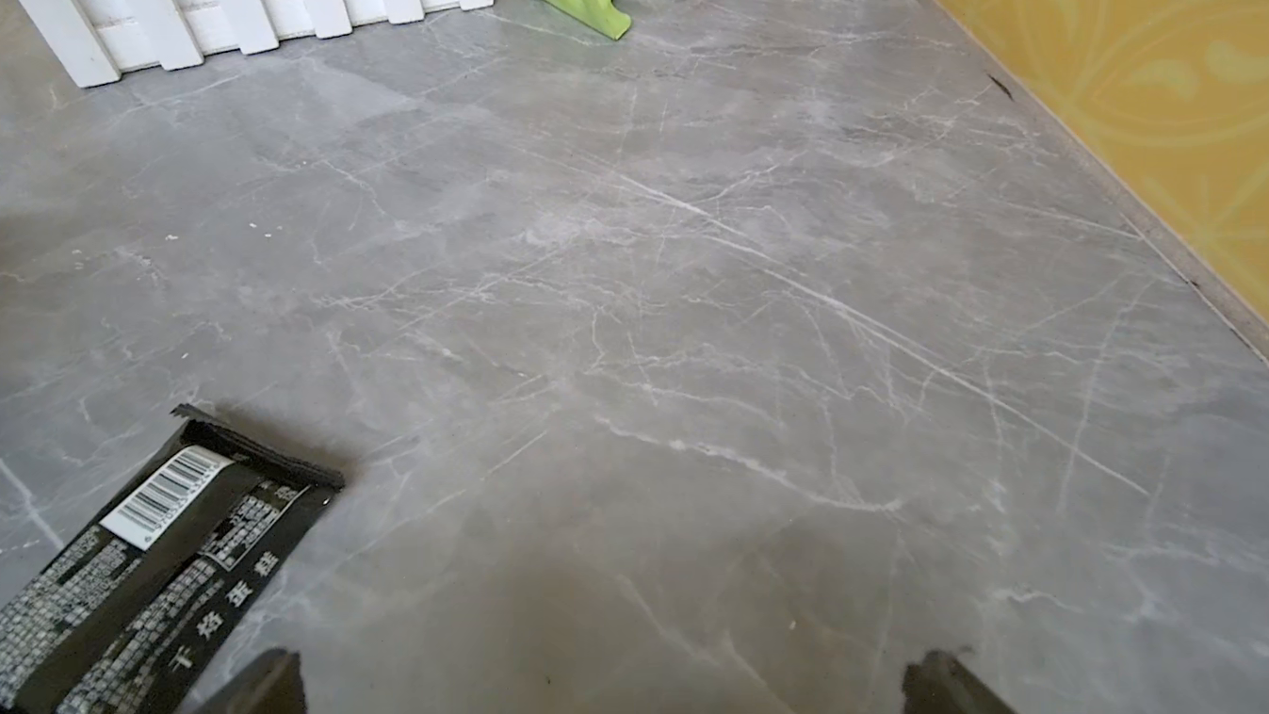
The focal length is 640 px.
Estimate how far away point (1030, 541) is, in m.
0.17
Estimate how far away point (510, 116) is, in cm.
28.4
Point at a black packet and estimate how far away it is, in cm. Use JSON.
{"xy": [74, 673], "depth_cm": 13.0}
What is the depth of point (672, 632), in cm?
15.4
